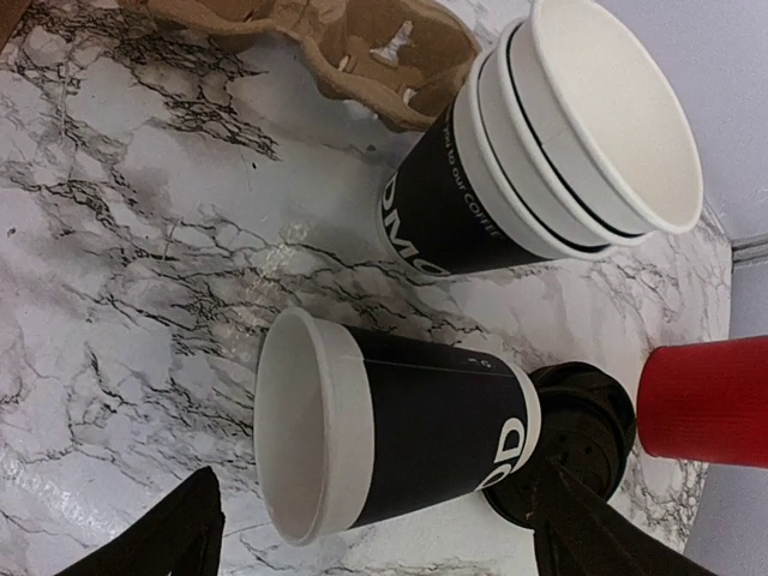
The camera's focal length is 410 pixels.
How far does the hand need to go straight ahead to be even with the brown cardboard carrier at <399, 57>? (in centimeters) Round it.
I'd say 22 centimeters.

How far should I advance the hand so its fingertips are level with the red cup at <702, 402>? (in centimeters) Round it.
Approximately 11 centimeters.

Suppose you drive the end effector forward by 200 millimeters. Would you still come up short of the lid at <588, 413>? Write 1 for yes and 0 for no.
0

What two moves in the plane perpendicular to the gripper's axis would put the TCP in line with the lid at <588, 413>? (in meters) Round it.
The in-plane displacement from the gripper axis to the lid at <588, 413> amounts to 0.12 meters to the right and 0.07 meters down.

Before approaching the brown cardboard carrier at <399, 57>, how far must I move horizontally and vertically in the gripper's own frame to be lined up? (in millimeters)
It's 16 millimeters to the right and 115 millimeters up.

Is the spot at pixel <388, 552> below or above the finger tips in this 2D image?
In the 2D image, the spot at pixel <388, 552> is below the finger tips.

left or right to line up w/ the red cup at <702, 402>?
The red cup at <702, 402>? right.

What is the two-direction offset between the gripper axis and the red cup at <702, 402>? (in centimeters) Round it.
Aligning the claw with the red cup at <702, 402> in the gripper's frame takes 25 centimeters to the right and 10 centimeters down.

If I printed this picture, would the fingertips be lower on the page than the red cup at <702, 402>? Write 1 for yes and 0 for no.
1.

